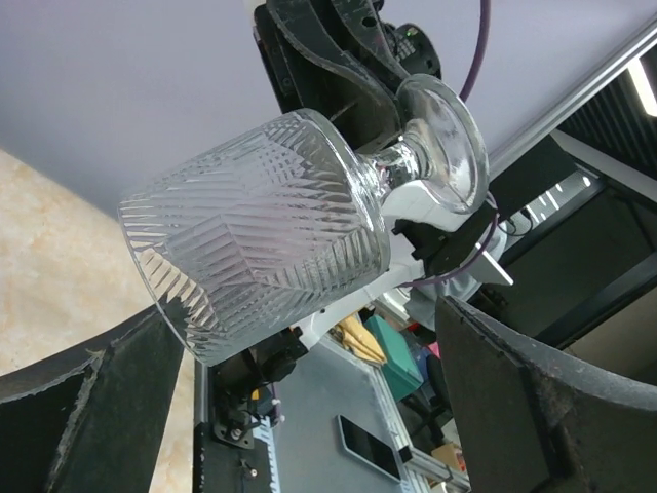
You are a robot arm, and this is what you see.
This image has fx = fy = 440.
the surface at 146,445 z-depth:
111 millimeters
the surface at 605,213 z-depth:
4282 millimeters
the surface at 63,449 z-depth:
74 millimeters
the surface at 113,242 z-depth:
675 millimeters
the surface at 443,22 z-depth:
733 millimeters
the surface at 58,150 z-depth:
718 millimeters
